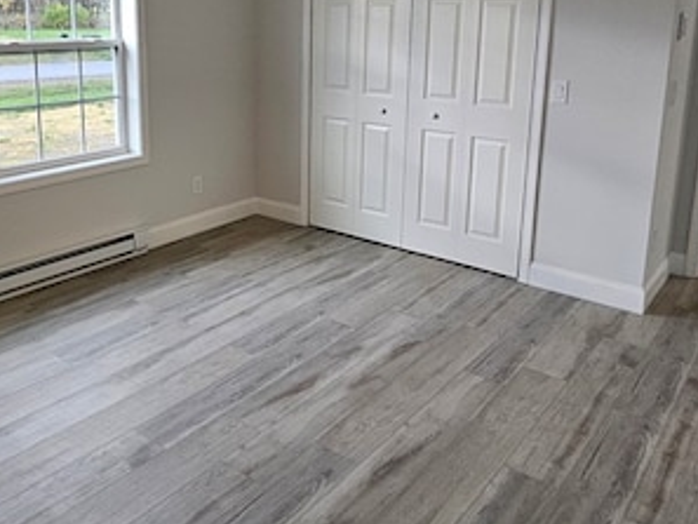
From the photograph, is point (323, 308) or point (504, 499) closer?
point (504, 499)

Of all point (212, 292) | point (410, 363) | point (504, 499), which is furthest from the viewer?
point (212, 292)

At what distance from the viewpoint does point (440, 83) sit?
3.88 metres

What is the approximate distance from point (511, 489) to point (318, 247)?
230 centimetres

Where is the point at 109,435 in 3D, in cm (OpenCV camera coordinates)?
(-90, 62, 242)

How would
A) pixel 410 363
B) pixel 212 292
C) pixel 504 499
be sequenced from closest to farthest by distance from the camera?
pixel 504 499 < pixel 410 363 < pixel 212 292

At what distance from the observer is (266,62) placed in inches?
180

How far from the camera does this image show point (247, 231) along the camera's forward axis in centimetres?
463

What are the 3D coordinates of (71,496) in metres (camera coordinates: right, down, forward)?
(-0.91, 0.74, 2.13)

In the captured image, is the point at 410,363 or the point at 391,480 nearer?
the point at 391,480

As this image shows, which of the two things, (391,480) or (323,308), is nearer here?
(391,480)

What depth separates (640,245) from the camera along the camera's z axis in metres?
3.54

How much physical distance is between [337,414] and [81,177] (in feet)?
6.87

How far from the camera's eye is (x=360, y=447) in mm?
2489

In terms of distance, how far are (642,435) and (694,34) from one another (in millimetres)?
2190

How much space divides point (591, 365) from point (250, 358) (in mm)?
1505

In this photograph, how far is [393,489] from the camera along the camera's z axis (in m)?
2.31

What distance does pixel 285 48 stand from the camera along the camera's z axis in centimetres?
444

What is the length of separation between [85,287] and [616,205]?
290 centimetres

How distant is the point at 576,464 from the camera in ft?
8.24

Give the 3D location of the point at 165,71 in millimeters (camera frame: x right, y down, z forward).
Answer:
(-1208, -1249, 3933)

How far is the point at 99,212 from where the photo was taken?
12.5 feet

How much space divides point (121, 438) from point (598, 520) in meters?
1.60
